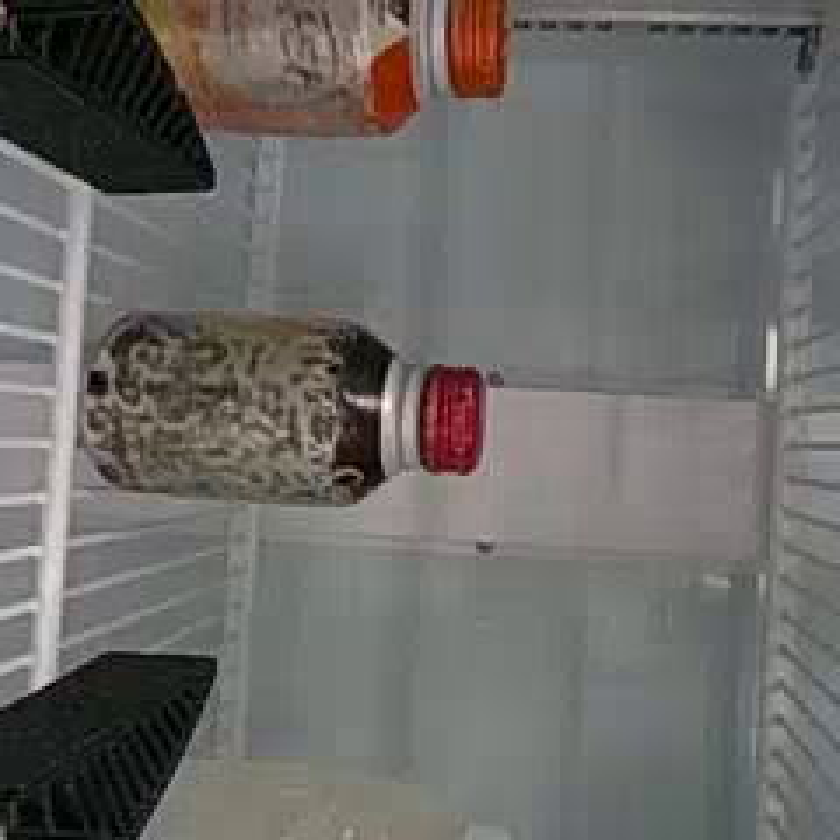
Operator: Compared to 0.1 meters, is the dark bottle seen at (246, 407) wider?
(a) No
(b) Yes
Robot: a
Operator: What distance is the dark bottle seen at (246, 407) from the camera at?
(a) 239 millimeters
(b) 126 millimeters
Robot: a
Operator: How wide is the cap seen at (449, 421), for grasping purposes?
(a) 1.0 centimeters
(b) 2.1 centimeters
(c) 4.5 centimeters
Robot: b
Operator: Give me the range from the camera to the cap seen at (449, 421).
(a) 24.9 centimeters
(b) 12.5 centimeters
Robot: a
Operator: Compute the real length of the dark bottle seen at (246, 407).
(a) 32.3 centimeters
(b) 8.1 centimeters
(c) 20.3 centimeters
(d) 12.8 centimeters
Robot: d
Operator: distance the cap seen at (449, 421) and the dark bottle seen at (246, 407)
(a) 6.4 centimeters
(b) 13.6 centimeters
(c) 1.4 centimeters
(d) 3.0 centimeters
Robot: a
